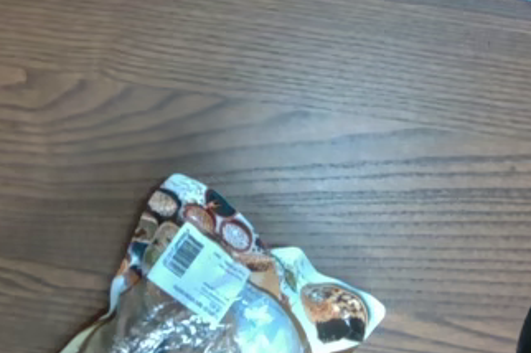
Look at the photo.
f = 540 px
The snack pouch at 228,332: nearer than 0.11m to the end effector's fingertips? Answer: No
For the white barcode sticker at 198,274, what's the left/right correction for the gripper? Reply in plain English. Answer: 0.018m left to line up with the white barcode sticker at 198,274.
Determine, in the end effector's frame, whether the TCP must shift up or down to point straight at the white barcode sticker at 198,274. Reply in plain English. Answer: For pointing at the white barcode sticker at 198,274, the required vertical shift in the gripper's frame is down.
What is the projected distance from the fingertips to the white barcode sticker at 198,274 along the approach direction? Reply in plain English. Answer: 0.172m or so.
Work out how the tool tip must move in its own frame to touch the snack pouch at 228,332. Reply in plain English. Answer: Using the gripper's own axes, the move from the fingertips to the snack pouch at 228,332 is 0.001m left, 0.155m down and 0.154m forward.
